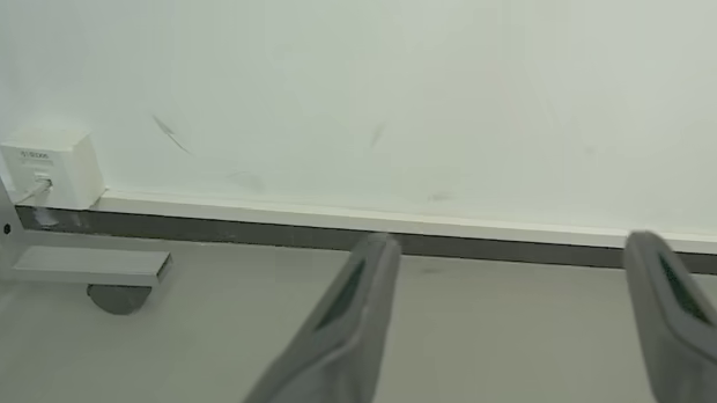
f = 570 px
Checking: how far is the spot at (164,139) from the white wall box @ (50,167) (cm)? 13.9
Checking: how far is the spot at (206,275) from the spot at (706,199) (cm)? 71.3
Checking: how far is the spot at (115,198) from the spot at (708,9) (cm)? 81.6
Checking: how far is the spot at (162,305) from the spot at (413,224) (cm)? 34.2
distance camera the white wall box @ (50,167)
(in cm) 81.6
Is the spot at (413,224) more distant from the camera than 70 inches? No.
